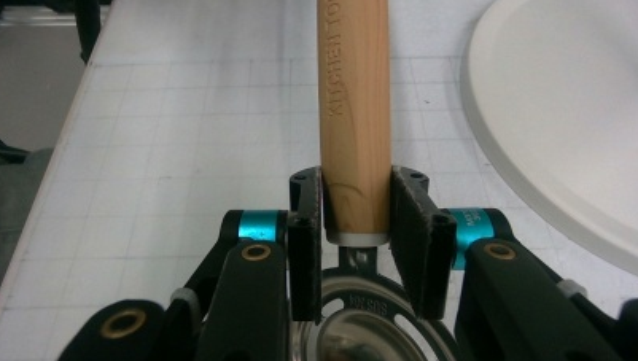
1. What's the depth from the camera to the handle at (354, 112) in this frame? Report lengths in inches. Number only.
3.5
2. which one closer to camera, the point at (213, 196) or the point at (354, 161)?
point at (354, 161)
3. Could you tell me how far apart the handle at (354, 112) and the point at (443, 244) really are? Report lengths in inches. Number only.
1.5
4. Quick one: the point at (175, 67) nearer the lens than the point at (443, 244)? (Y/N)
N
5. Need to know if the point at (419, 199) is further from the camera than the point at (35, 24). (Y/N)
N
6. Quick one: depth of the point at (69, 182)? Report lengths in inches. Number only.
6.7
